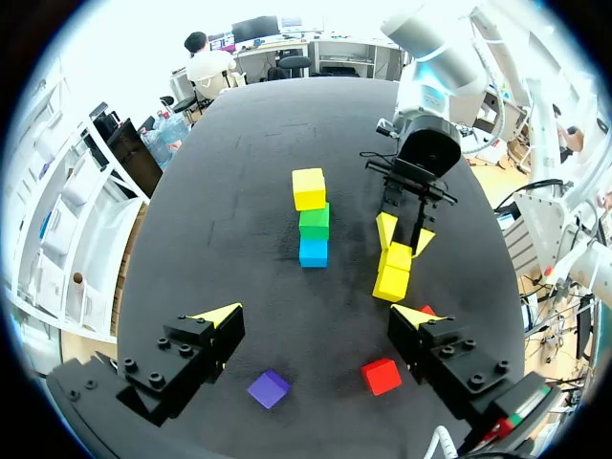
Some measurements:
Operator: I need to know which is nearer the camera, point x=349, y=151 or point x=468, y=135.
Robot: point x=349, y=151
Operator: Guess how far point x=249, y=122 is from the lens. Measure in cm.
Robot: 41.3 centimeters
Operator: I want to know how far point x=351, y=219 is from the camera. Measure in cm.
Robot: 27.3 centimeters
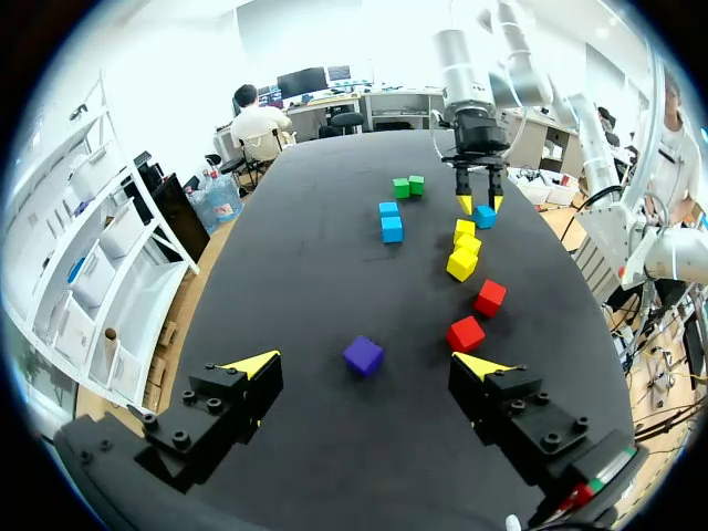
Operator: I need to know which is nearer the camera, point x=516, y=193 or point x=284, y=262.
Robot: point x=284, y=262
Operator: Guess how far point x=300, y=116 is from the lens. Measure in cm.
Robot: 242.4 centimeters
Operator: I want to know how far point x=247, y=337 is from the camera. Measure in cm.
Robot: 28.0 centimeters
